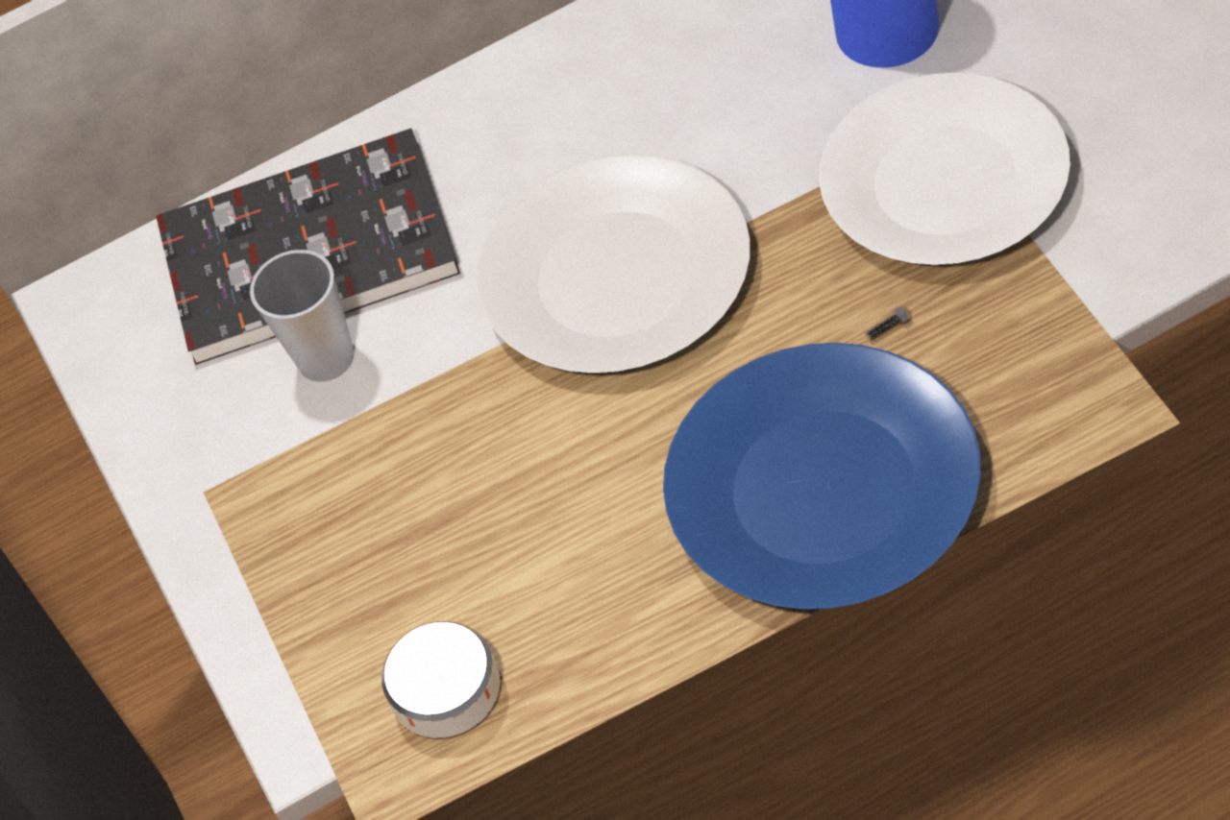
Prompt: How far does the book located at (315, 210) lie from the point of view of this shot?
A: 2.2 metres B: 3.6 metres C: 5.8 metres
Response: A

Prompt: If I'm looking through this camera, how far away is the spot at (922, 139)?
A: 0.6 metres B: 0.3 metres C: 2.1 metres D: 1.1 metres
Response: C

Prompt: Compute the depth of the spot at (337, 101) in camera coordinates.
A: 0.8 metres B: 1.4 metres C: 0.5 metres D: 2.4 metres
Response: D

